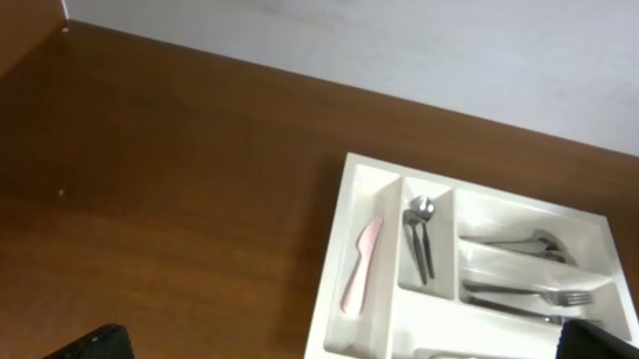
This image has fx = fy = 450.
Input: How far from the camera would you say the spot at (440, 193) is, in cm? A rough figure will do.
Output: about 70 cm
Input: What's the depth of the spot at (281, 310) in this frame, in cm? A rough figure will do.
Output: about 57 cm
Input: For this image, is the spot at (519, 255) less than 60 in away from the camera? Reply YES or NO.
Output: YES
